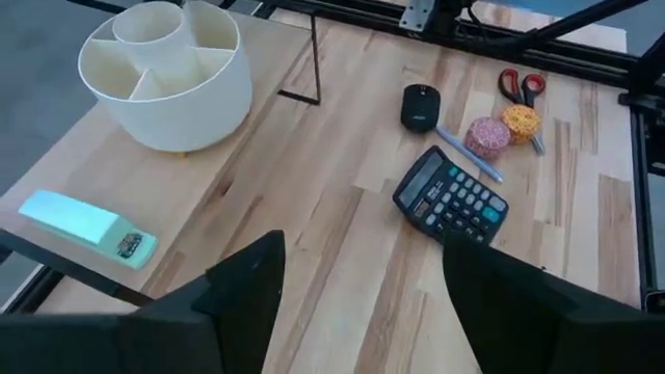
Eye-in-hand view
offset from gripper axis to the white divided bowl at 164,65: left: 170mm / up: 58mm
the black calculator at 444,202 forward distance from tips along the approach axis: 339mm
required lateral move for the black calculator at 444,202: right
the white divided bowl at 164,65 depth along approach from the fingertips: 235mm
